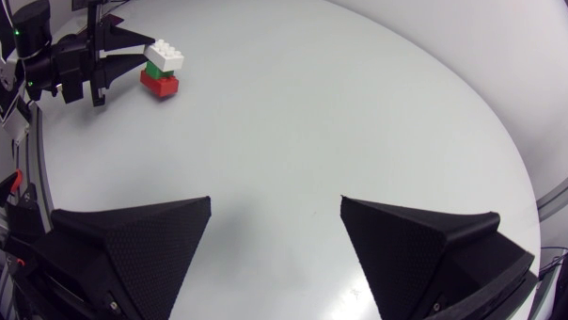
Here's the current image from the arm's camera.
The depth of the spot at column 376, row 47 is 424 millimetres.
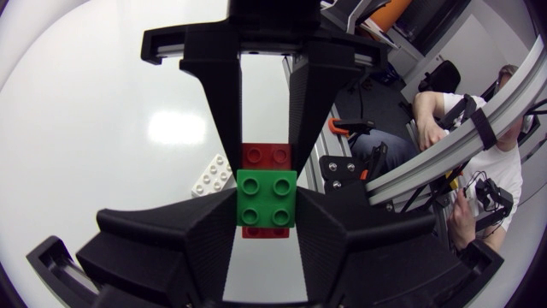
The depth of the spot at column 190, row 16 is 440 millimetres.
